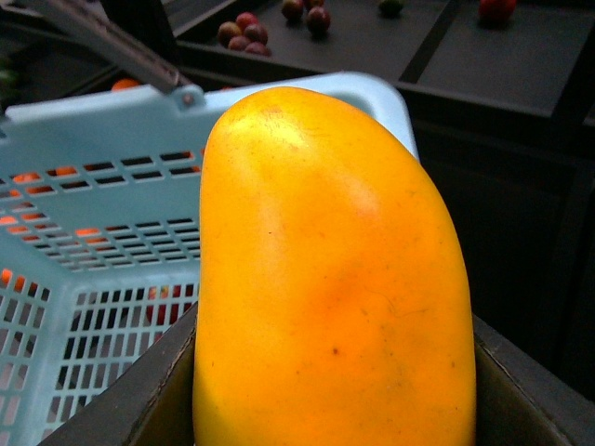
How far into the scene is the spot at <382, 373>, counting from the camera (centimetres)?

It's 6.4 cm away.

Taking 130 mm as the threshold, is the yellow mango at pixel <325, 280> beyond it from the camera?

No

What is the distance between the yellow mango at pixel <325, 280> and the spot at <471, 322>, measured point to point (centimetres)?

Looks like 3.5 cm.

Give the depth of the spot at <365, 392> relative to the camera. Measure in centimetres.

The depth is 6.3 cm.

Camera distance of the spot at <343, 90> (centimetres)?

Maybe 22.5 cm.

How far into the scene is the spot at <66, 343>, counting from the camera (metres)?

Somewhere near 0.365 m.

